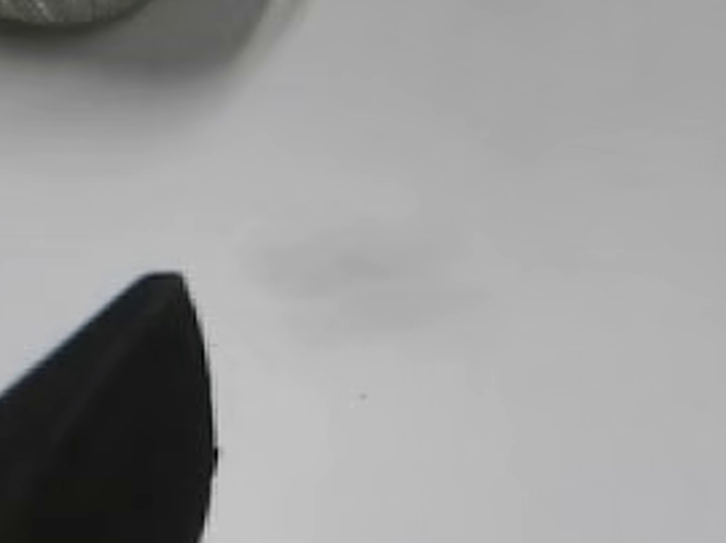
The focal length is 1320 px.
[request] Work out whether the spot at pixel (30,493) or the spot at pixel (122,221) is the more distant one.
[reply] the spot at pixel (122,221)
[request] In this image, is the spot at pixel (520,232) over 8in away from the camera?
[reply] yep
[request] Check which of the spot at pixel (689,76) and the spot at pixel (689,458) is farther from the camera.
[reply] the spot at pixel (689,76)
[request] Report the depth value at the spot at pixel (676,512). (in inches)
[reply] about 12.9in
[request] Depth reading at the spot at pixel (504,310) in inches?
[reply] about 14.2in
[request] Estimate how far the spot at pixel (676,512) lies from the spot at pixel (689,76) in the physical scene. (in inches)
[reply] about 5.5in
